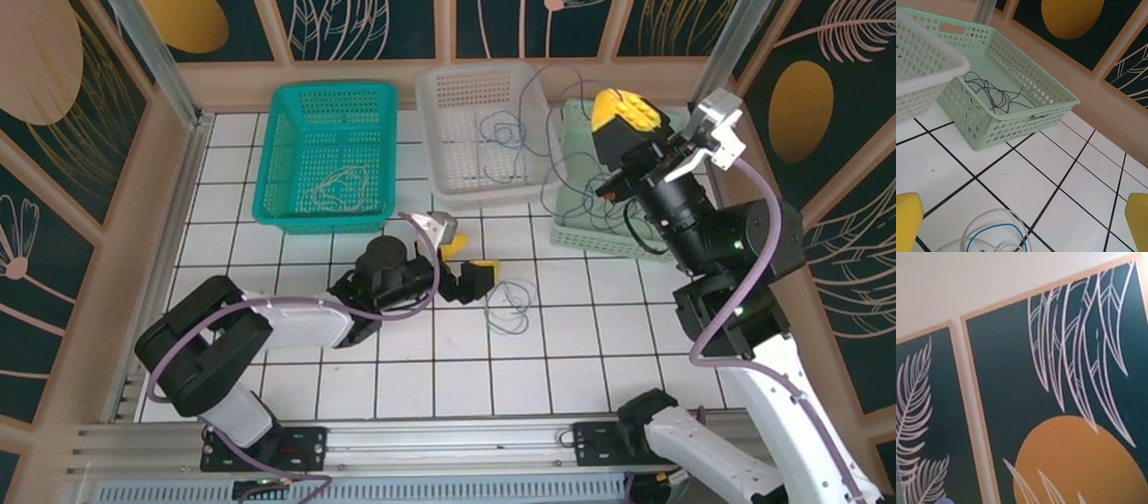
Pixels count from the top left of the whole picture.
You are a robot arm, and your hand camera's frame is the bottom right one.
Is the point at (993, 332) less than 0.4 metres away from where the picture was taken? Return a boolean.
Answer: False
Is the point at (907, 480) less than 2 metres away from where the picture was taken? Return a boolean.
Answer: True
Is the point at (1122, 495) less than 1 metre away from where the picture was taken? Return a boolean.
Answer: True
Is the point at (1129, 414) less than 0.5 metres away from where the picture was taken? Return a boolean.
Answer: False
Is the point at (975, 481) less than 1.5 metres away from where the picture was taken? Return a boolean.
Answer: True
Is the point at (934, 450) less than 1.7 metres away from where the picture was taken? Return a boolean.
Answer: True
